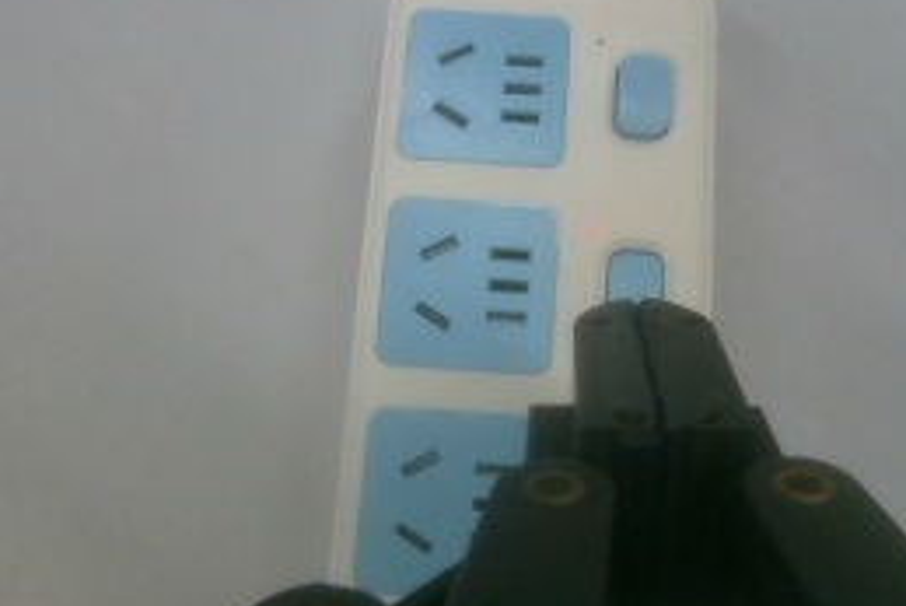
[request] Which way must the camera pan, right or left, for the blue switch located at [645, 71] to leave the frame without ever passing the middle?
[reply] Left
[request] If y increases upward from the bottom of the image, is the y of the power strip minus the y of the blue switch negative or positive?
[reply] Negative
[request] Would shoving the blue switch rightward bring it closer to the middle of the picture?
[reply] No
